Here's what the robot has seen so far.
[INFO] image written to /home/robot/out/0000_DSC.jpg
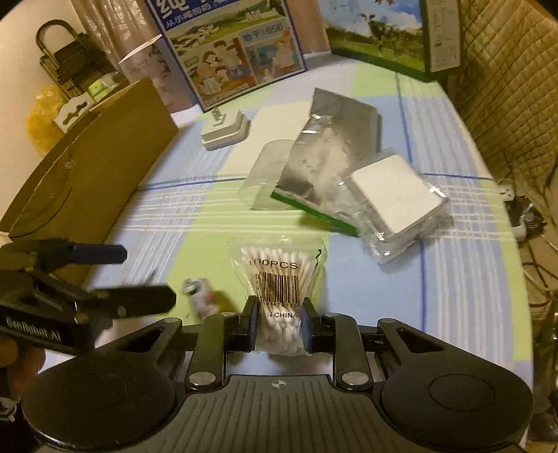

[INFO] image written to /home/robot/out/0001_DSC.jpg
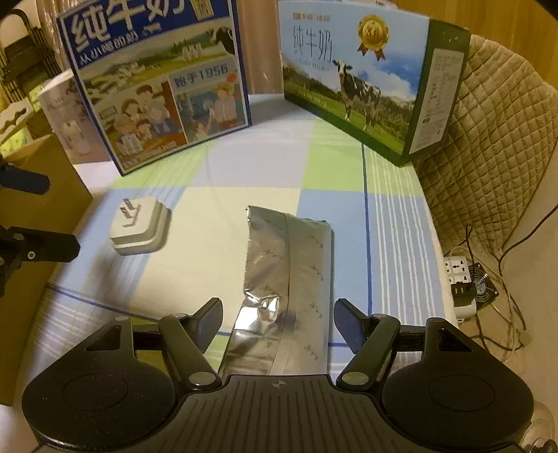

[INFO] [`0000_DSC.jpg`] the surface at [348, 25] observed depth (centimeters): 36.5
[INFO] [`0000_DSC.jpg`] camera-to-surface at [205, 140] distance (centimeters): 34.2
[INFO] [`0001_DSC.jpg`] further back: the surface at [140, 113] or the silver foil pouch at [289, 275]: surface at [140, 113]
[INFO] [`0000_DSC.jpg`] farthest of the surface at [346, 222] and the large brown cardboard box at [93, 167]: large brown cardboard box at [93, 167]
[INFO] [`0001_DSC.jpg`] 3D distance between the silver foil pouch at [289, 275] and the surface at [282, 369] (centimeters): 6.5
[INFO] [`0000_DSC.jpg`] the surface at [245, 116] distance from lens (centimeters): 35.8
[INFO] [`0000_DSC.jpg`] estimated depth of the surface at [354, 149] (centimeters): 21.1
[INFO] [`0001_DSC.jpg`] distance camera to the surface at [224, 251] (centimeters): 25.4
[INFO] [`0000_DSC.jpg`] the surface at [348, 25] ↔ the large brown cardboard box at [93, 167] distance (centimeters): 51.0
